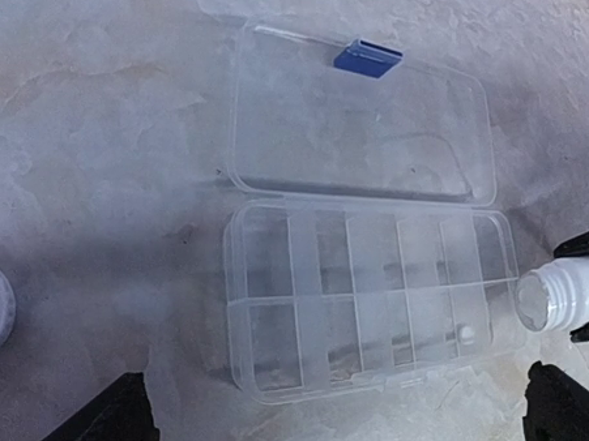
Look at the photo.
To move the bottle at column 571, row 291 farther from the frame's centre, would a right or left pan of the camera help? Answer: left
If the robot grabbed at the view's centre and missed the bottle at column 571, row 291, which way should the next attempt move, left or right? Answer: right
